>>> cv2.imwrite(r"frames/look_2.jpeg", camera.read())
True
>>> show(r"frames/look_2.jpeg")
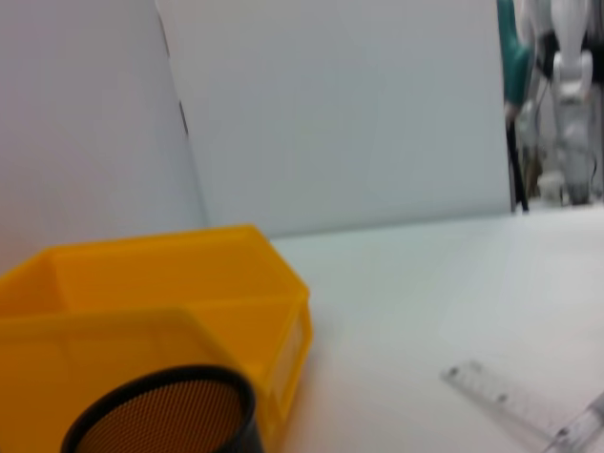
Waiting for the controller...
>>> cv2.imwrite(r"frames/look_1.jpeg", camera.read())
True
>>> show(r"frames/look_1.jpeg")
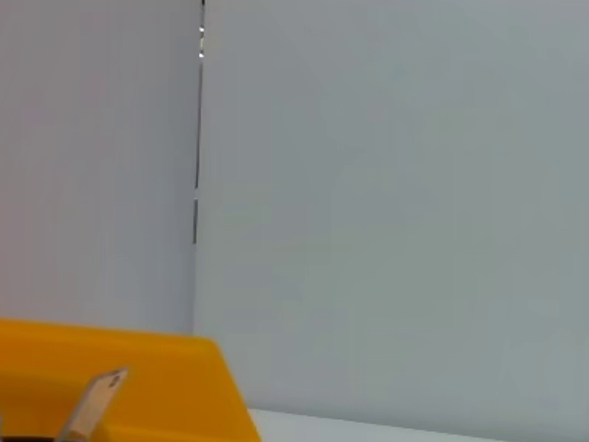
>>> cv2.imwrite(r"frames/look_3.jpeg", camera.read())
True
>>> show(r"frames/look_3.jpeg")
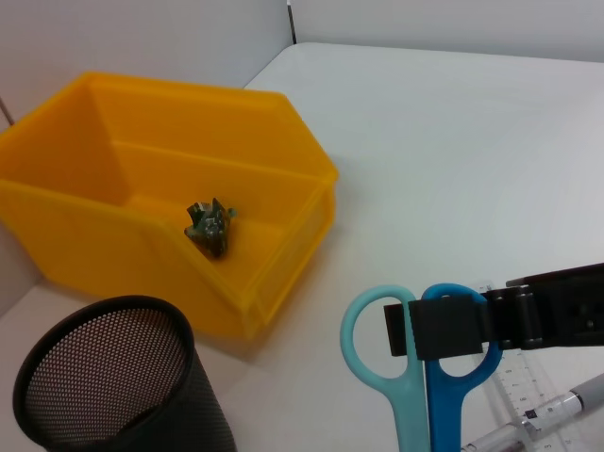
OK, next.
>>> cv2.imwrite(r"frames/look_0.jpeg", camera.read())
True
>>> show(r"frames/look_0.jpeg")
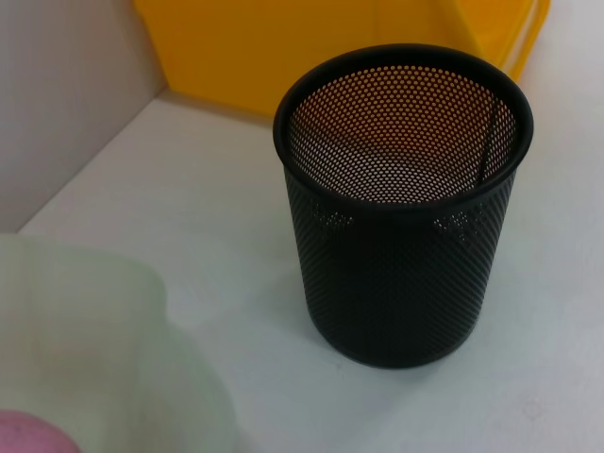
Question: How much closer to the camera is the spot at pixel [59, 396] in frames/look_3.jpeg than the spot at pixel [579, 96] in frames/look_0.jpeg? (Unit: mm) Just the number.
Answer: 52

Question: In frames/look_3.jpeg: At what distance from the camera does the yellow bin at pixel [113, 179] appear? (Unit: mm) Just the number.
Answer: 498

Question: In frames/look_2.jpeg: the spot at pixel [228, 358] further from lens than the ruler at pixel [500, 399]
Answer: no

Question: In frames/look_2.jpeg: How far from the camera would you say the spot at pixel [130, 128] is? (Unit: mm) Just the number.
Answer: 635

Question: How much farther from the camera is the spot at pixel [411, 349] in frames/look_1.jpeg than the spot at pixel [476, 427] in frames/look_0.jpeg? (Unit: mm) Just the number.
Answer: 627

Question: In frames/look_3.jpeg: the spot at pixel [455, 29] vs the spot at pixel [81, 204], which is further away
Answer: spot at pixel [455, 29]

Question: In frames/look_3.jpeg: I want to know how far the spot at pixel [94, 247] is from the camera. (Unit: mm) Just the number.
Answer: 371

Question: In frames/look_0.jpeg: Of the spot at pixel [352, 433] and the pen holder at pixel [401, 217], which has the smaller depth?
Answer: pen holder at pixel [401, 217]

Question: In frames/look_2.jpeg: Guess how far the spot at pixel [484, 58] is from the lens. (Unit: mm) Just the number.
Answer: 681

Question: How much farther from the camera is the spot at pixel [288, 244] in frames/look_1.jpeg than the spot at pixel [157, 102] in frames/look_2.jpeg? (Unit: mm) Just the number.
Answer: 186

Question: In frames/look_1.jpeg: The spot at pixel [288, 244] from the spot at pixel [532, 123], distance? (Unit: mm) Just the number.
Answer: 257

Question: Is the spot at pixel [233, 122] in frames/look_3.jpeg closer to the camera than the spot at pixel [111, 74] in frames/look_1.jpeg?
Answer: yes

